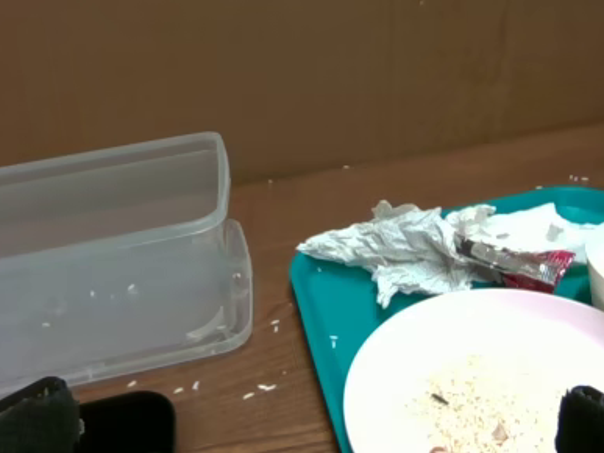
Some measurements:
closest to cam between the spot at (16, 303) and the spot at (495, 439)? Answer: Looks like the spot at (495, 439).
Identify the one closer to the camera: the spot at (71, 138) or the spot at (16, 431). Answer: The closer one is the spot at (16, 431).
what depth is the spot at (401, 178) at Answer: Estimated at 57.3 cm.
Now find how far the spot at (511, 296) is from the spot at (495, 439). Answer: Estimated: 10.3 cm.
